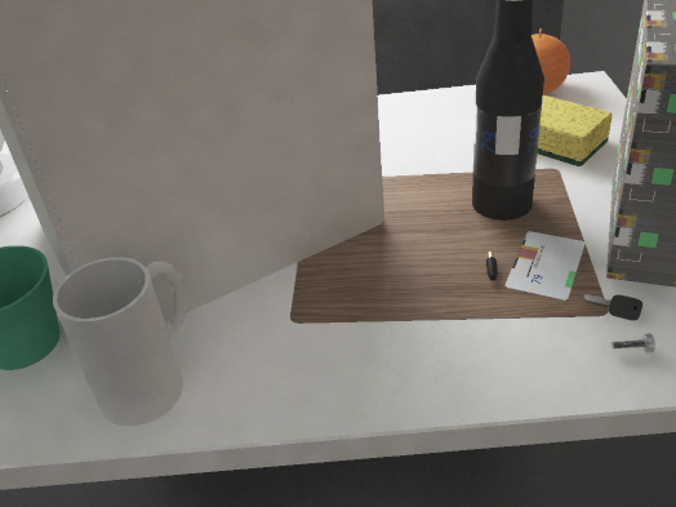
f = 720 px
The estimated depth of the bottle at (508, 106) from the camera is 64.5 centimetres.
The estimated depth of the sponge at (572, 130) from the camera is 77.5 centimetres.
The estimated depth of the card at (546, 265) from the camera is 66.3 centimetres.
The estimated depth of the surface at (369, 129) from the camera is 66.4 centimetres.
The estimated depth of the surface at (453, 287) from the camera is 65.2 centimetres.
